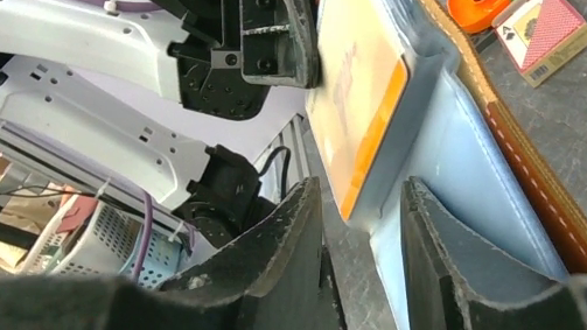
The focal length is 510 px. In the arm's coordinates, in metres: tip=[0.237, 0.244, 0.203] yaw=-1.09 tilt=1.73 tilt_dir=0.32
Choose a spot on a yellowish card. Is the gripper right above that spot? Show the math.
Yellowish card: at (353, 100)
Going straight down, the gripper lands at: (365, 188)
Error right in the image: about 0.011 m (measured in the arm's xy plane; from this camera angle, the point appears left of the landing spot)
Error up in the image: about 0.020 m
Image right, in the arm's axes = (cos(yaw), sin(yaw)) = (cos(-1.09), sin(-1.09)) = (0.462, -0.887)
Image up, in the arm's axes = (-sin(yaw), cos(yaw)) = (0.887, 0.462)
Move = error right * image right + error up * image up = 0.011 * (0.462, -0.887) + 0.020 * (0.887, 0.462) = (0.023, -0.001) m
New position = tip + move = (0.237, 0.244) + (0.023, -0.001) = (0.260, 0.243) m
Distance to move = sqrt(0.023^2 + (-0.001)^2) = 0.023 m
Lined up (within 0.02 m)? 0.023 >= 0.02, so no
